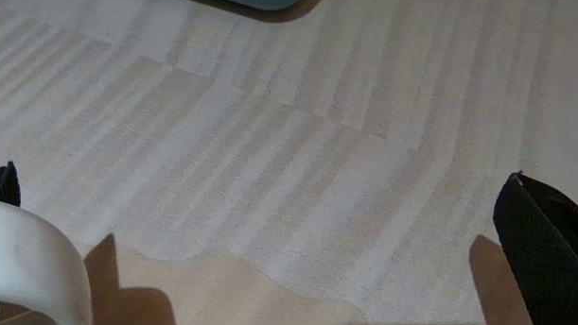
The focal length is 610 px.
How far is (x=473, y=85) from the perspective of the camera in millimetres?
205

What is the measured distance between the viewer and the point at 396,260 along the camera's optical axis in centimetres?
16.7

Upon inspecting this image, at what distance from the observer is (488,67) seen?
20.9 centimetres

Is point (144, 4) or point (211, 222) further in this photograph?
point (144, 4)

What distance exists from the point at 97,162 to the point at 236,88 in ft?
0.169

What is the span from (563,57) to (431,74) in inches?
1.71

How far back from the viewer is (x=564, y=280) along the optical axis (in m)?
0.100

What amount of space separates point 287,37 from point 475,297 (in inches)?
4.24

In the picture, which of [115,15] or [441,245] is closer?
[441,245]

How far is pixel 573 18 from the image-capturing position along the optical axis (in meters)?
0.223

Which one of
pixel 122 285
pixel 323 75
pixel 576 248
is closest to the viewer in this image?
pixel 576 248

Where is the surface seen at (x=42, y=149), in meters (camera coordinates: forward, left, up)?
(0.184, 0.078, 0.004)

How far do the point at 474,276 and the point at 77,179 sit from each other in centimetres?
11.6

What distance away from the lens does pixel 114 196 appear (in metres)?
0.174

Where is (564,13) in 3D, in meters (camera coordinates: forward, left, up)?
(0.224, -0.093, 0.051)

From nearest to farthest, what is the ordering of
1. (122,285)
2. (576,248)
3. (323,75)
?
(576,248) → (122,285) → (323,75)

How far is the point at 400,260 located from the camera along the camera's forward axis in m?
0.167

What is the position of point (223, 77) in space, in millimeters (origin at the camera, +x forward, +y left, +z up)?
(204, 22, 28)

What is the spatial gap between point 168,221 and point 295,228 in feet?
0.118

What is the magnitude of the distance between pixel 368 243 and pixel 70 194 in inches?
3.45

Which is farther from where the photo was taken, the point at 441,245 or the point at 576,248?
the point at 441,245

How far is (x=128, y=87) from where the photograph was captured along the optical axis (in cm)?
20.0

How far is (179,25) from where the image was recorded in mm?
219
